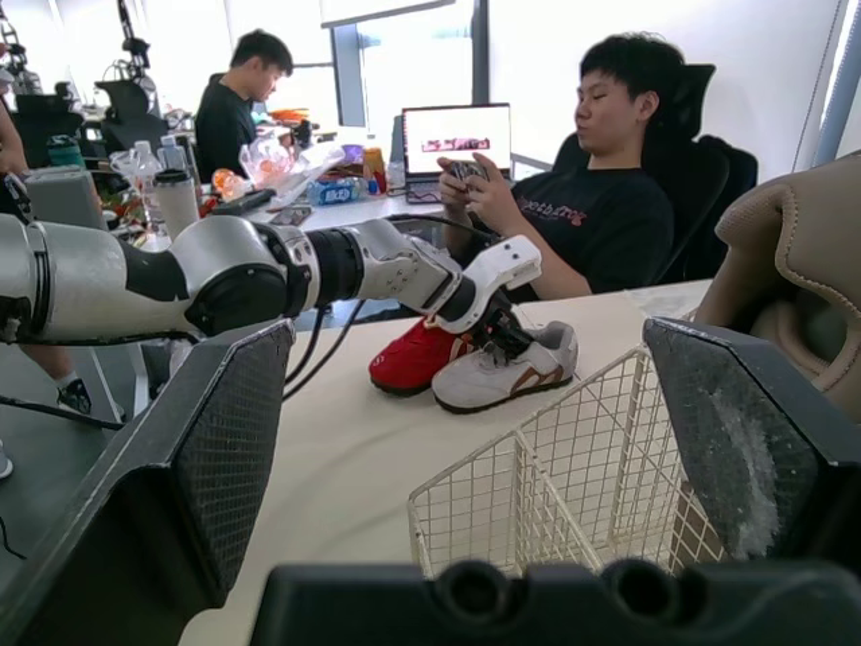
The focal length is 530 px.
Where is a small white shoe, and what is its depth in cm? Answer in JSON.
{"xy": [476, 382], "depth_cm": 52.2}
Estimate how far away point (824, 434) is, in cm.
6.1
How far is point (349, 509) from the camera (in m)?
0.417
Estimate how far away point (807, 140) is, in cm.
91.6
